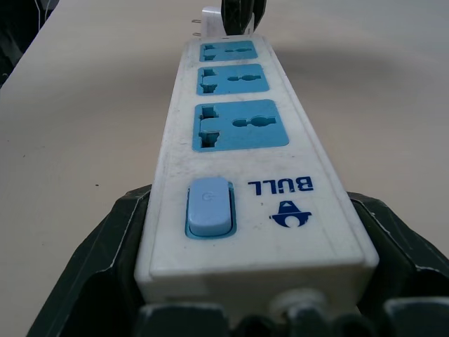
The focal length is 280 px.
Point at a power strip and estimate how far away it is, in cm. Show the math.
Location: (245, 147)
Edge pixels: (159, 159), (348, 199)
Apparent size = sqrt((348 - 159)^2 + (199 - 159)^2) = 193 px
Actual size ≈ 5.5 cm
Depth = focal length * actual size / apparent size = 280 * 5.5 / 193 = 8.0 cm
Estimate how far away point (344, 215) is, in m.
0.067
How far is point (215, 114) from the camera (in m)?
0.106
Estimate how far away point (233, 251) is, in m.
0.061
